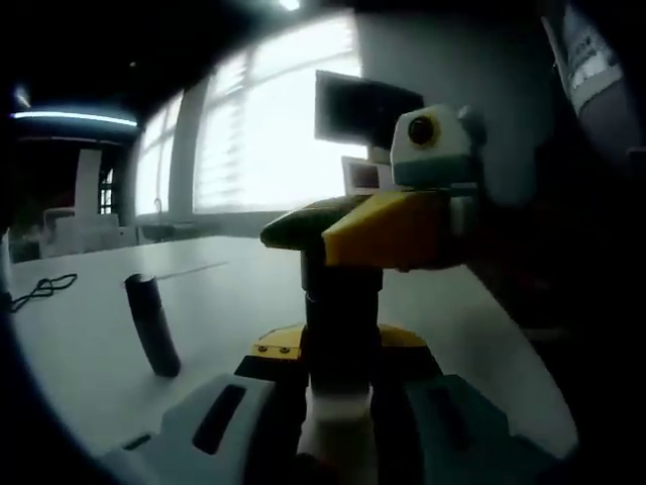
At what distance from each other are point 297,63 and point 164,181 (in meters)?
2.26

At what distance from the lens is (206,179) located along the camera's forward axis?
1825 mm

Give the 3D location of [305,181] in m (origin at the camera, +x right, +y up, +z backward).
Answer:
(-0.167, 0.361, -1.425)

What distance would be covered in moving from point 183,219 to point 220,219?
732 mm

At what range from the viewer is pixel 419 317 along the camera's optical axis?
239 millimetres

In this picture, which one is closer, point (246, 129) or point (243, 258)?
point (243, 258)

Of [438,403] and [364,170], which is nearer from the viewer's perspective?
[438,403]

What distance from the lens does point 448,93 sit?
94.5 cm

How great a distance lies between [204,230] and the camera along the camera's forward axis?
5.733 ft

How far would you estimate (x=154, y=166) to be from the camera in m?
2.31

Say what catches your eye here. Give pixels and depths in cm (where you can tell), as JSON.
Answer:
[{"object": "black cable", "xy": [40, 291]}, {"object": "white table", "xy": [227, 288], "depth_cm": 34.6}, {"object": "cosmetic bottle", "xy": [341, 338], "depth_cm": 8.8}, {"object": "dark slim cylinder", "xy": [152, 325]}]

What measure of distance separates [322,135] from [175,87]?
3220mm

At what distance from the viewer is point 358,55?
3.792 ft

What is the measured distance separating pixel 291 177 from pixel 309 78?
81.7 centimetres

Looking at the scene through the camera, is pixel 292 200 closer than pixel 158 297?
No

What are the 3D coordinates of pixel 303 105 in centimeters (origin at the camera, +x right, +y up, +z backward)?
(-19.6, 95.1, -137.2)

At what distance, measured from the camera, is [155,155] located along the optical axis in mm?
2293

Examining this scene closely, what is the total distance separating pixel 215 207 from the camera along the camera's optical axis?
71.02 inches
